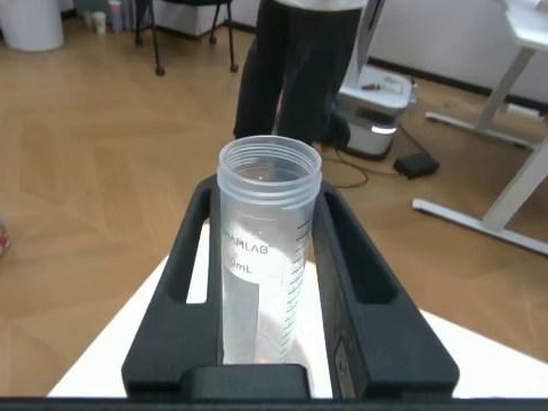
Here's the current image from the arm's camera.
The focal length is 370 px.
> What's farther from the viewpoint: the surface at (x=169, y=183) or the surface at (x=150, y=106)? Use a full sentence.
Seen from the camera, of the surface at (x=169, y=183) and the surface at (x=150, y=106) the further one is the surface at (x=150, y=106).
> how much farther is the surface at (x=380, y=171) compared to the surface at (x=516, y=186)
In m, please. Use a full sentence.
The surface at (x=380, y=171) sits deeper in the scene than the surface at (x=516, y=186), by 0.36 m.
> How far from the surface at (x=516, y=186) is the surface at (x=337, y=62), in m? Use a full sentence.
The actual distance between the surface at (x=337, y=62) and the surface at (x=516, y=186) is close to 0.83 m.
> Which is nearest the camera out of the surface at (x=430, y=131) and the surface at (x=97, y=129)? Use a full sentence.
The nearer to the camera, of the surface at (x=430, y=131) and the surface at (x=97, y=129), is the surface at (x=97, y=129).
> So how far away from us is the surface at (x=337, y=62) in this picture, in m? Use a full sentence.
From the look of it, the surface at (x=337, y=62) is 1.11 m from the camera.
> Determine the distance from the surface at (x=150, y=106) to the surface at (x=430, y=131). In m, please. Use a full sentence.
The surface at (x=150, y=106) and the surface at (x=430, y=131) sit about 1.56 m from each other.
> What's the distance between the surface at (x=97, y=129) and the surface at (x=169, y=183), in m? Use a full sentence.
The direct distance between the surface at (x=97, y=129) and the surface at (x=169, y=183) works out to 0.51 m.
